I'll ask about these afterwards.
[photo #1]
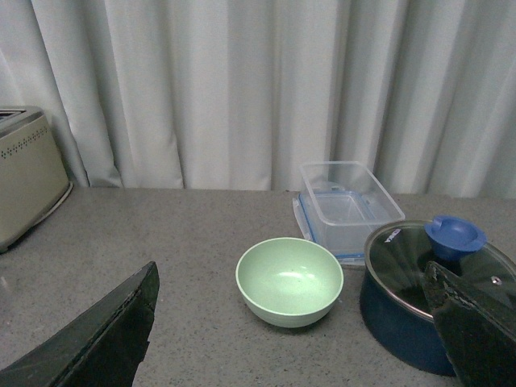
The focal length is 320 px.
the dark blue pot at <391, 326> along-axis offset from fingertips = 16 centimetres
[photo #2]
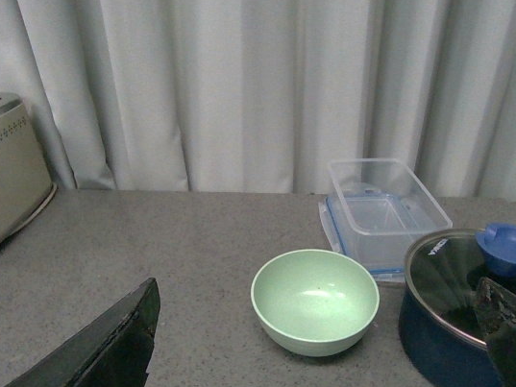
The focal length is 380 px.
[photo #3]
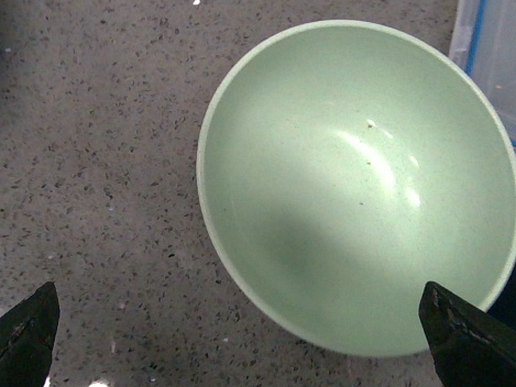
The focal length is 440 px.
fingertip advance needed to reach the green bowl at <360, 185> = 11 centimetres
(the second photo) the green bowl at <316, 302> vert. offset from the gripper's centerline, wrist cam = down by 26 centimetres
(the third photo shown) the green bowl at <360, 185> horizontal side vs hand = right
